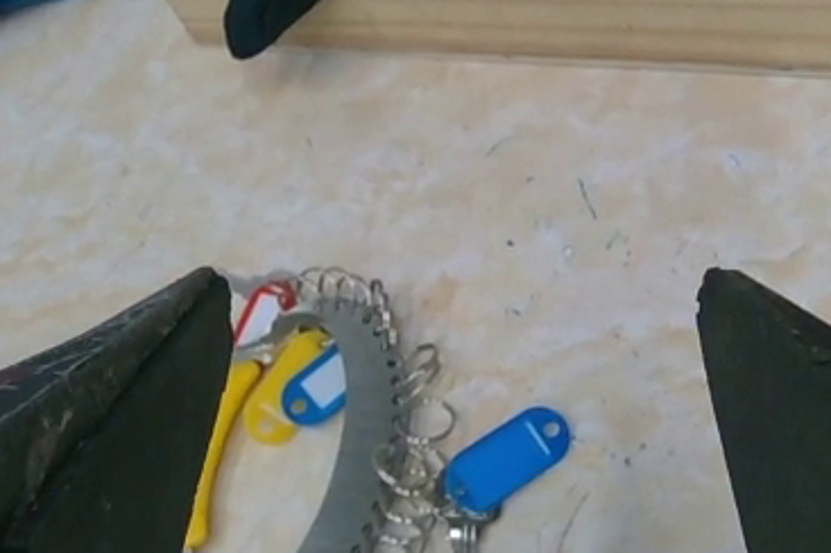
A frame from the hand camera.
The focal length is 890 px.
**Question:** If a divider were set up midway between the blue key at pixel (526, 445) and the yellow tag at pixel (270, 427), which compartment would the yellow tag at pixel (270, 427) end up in, from the camera's view: left or right?
[a] left
[b] right
**Answer:** a

**Question:** If the wrist camera were rolled a half turn about its viewing axis before the shot, which side of the yellow tag at pixel (270, 427) would the blue key at pixel (526, 445) appear on, right or left?
[a] left
[b] right
**Answer:** a

